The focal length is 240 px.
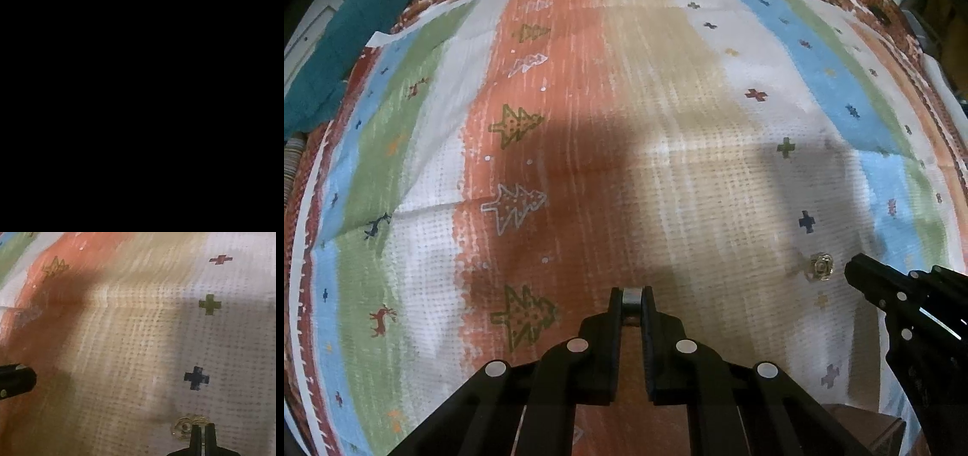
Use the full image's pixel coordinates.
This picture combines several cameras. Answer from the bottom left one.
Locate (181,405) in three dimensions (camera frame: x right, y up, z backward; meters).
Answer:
(0.027, -0.039, -0.148)

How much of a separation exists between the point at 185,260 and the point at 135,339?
0.088 m

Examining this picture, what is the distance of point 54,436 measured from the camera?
0.558 ft

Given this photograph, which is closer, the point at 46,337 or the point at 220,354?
the point at 220,354

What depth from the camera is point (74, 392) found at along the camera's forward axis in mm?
183

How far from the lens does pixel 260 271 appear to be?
0.177 meters

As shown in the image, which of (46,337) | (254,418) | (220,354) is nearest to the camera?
(254,418)

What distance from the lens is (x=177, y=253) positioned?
21.8 cm

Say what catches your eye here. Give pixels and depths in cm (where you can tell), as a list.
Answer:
- striped cloth [245, 338]: 15.1 cm
- gold ornate ring [185, 426]

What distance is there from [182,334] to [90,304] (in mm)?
97

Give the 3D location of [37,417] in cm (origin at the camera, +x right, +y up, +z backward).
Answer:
(-8.7, -5.6, -18.2)

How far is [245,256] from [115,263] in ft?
0.418

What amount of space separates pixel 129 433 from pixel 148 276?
134mm

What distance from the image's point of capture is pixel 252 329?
0.498 ft

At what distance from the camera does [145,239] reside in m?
0.246

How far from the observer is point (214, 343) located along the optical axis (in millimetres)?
159

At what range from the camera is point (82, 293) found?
0.231 m

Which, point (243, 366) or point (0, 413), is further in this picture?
point (0, 413)
